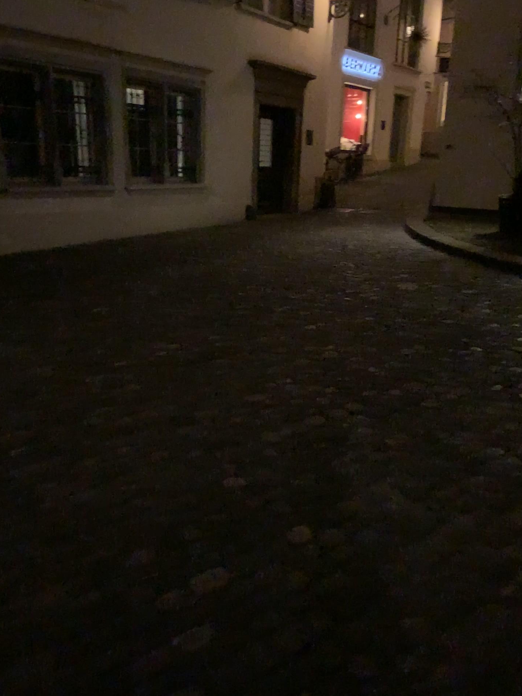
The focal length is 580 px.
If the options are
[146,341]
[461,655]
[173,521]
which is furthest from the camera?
[146,341]

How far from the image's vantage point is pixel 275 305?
16.1ft

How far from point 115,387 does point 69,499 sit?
3.47ft

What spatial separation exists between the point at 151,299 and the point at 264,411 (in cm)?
231

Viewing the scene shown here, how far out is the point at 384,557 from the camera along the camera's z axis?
6.42 feet

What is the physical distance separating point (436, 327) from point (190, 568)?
304 cm

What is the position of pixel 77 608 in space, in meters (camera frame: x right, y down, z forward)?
(-0.54, 0.78, 1.74)

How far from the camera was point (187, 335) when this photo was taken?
4107 millimetres

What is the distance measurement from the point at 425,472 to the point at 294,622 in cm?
101

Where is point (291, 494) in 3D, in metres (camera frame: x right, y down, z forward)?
(0.12, 0.58, 2.31)

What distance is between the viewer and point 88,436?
107 inches

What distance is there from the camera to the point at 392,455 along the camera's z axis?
2588mm

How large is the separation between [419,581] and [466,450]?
37.0 inches

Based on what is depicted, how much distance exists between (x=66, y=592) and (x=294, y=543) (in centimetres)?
75

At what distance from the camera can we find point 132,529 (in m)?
2.08

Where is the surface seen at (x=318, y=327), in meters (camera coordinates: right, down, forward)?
(0.43, -0.16, 4.34)

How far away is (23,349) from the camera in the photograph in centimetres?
380

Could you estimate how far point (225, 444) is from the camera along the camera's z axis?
266 cm

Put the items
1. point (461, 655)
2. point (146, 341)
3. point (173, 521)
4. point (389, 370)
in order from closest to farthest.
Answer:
point (461, 655), point (173, 521), point (389, 370), point (146, 341)

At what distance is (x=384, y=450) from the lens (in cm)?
263

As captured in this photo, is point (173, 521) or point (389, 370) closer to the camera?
point (173, 521)

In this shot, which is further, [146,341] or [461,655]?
[146,341]

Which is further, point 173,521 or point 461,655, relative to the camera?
point 173,521
